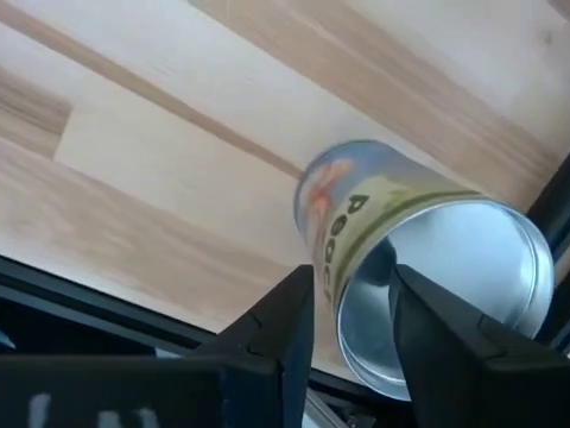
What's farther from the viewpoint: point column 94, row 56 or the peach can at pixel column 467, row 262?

Point column 94, row 56.

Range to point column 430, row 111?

0.167 m.

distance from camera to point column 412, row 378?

0.084 m.

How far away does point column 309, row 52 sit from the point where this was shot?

0.156 m.

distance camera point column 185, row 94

0.157 m.

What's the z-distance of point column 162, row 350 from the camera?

0.178 m.

